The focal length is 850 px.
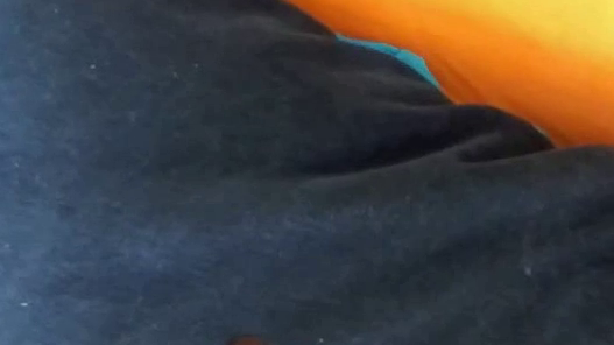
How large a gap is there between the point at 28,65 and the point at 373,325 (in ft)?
0.45

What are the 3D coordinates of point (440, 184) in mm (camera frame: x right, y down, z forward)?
(42, 4, 270)

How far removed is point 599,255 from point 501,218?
0.116 ft

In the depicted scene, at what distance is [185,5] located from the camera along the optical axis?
294mm

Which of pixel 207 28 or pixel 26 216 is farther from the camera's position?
pixel 207 28

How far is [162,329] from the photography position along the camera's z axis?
10.10 inches

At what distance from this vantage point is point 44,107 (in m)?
0.27

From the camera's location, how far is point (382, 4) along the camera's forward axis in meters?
0.34

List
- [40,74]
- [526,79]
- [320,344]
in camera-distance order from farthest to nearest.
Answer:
[526,79] → [40,74] → [320,344]

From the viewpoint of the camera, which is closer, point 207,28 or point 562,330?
point 562,330

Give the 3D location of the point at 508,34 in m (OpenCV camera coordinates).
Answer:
(0.079, -0.054, 0.339)

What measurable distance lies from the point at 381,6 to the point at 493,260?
0.12 meters

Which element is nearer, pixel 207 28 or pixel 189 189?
pixel 189 189

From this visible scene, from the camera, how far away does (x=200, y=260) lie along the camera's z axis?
0.26m

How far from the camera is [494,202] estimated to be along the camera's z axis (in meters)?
0.27

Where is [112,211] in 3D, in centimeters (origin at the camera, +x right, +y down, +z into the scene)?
(-5.9, 1.2, 26.2)

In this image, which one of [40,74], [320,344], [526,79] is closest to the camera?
[320,344]

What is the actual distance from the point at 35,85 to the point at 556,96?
0.653 feet

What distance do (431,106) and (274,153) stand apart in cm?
5.8

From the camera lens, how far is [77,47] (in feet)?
0.92

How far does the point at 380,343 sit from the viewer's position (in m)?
0.26

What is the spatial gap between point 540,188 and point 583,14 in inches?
3.72

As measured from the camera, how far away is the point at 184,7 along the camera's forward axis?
0.29m
